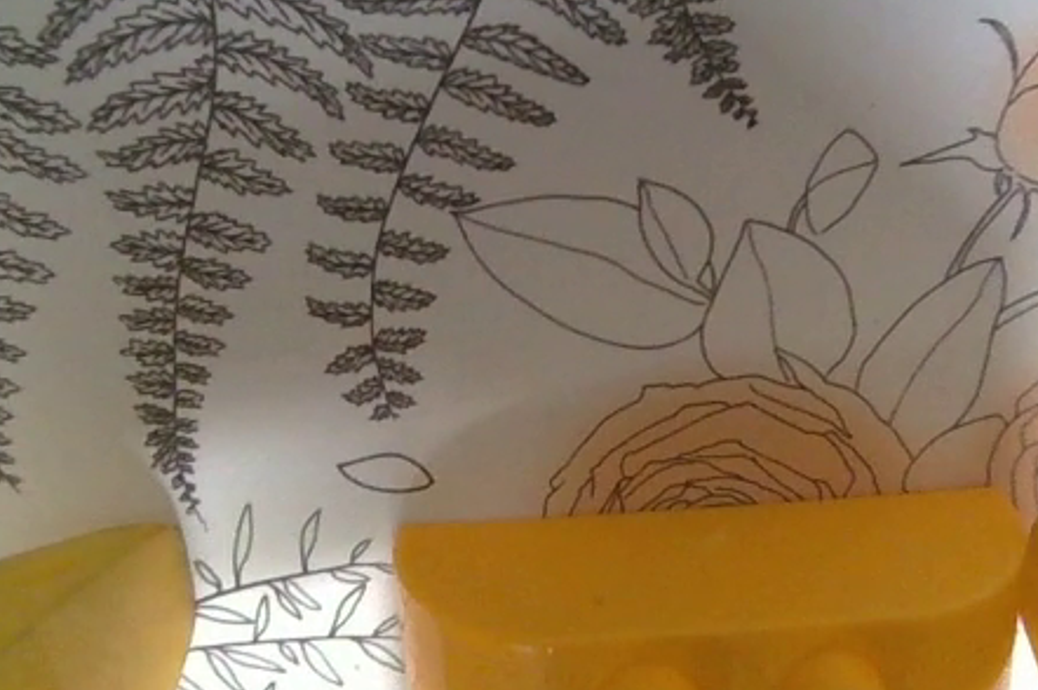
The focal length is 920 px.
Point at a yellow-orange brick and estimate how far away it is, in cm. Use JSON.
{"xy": [733, 623], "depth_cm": 7.6}
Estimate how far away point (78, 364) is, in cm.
8.8
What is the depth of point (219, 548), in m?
0.094
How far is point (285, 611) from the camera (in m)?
0.097
